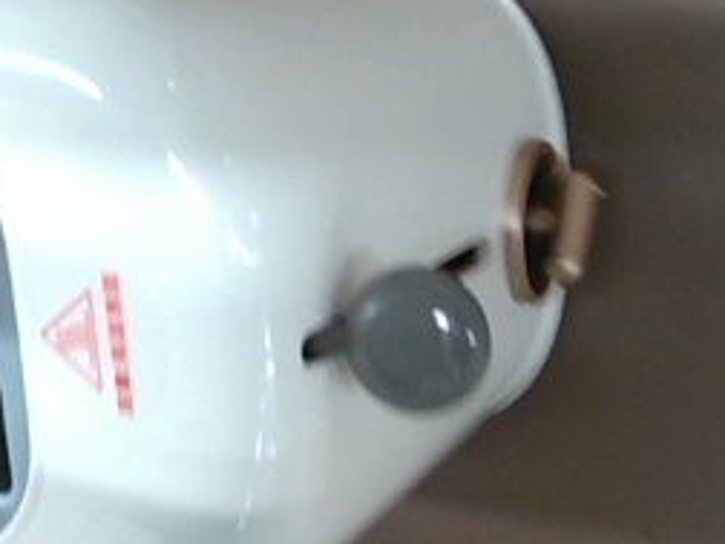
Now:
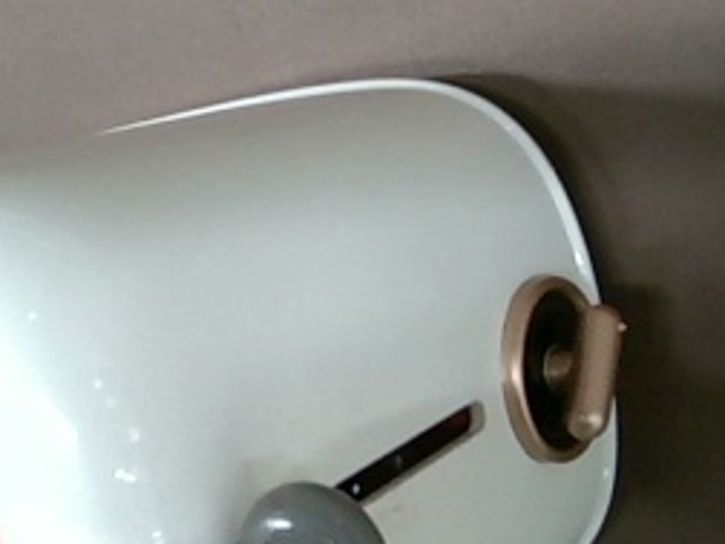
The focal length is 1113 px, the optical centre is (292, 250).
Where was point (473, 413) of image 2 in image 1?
[481, 247]
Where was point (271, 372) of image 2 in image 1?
[360, 177]
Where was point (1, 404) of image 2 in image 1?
[139, 171]
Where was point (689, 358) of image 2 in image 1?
[628, 233]
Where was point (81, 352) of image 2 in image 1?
[218, 132]
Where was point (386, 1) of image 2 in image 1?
out of view
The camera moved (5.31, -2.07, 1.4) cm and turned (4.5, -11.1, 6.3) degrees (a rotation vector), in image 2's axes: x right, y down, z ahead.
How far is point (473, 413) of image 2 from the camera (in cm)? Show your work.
Same point in image 1: (481, 247)
Lens distortion: small
With the camera's turn undone = (481, 247) rotated by (-4.5, 11.1, -6.3) degrees = (717, 303)
Disparity in x = 717 - 473 = 244 px
Pixels from centre = 717 - 292 = 425 px
Depth = (focal length * move right - pixels from centre * move ahead) / disparity = (1113 * 5.31 - 425 * 1.4) / 244 = (5910.03 - 595) / 244 = 5315.03 / 244 = 21.8 cm
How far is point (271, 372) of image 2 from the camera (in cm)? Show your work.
Same point in image 1: (360, 177)
Lens distortion: small
With the camera's turn undone = (360, 177) rotated by (-4.5, 11.1, -6.3) degrees = (577, 244)
Disparity in x = 577 - 271 = 306 px
Pixels from centre = 577 - 292 = 285 px
Depth = (focal length * move right - pixels from centre * move ahead) / disparity = (1113 * 5.31 - 285 * 1.4) / 306 = (5910.03 - 399) / 306 = 5511.03 / 306 = 18.0 cm
